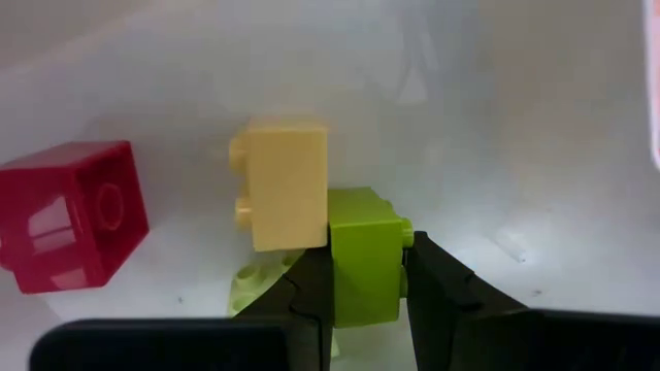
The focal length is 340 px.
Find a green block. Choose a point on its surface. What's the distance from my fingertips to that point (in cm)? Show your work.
Where the fingertips would meet: pixel (363, 246), depth ≈ 11.0 cm
Green block: pixel (363, 253), depth ≈ 8.8 cm
Ahead = object depth - fingertip depth = 8.8 - 11.0 = -2.2 cm
Right of the fingertips ≈ -0.2 cm
Down from the fingertips ≈ -0.2 cm
Total distance = √(ahead² + right² + down²) = √((-2.2)² + (-0.2)² + (-0.2)²) = 2.2 cm
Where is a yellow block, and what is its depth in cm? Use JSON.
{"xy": [281, 186], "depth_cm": 8.4}
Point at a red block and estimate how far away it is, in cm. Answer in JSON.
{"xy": [67, 215], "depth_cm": 8.0}
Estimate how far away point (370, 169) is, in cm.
12.1
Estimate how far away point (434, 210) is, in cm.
13.1
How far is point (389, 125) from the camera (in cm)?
11.7
